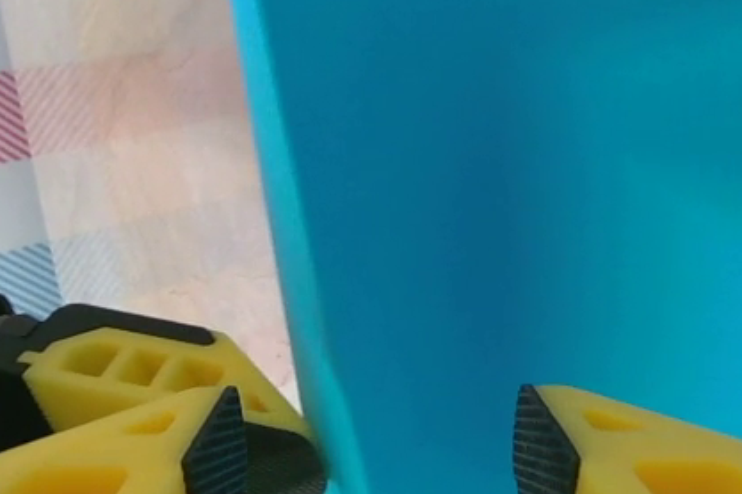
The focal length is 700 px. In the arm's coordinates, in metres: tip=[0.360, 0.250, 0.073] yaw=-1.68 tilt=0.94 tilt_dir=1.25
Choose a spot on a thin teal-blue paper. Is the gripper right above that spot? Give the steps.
Thin teal-blue paper: pixel (563, 93)
Spot straight below the gripper: (633, 293)
Error right in the picture ≈ -0.017 m
Error up in the picture ≈ 0.034 m
Picture right, in the arm's axes = (cos(yaw), sin(yaw)) = (cos(-1.68), sin(-1.68)) = (-0.109, -0.994)
Picture up, in the arm's axes = (-sin(yaw), cos(yaw)) = (0.994, -0.109)
Move = error right × picture right + error up × picture up = -0.017 × (-0.109, -0.994) + 0.034 × (0.994, -0.109) = (0.036, 0.013) m
Goal = tip + move = (0.360, 0.250) + (0.036, 0.013) = (0.396, 0.263) m
Distance to move = √(0.036² + 0.013²) = 0.038 m
Lined up (within 0.02 m)? 0.038 ≥ 0.02, so no
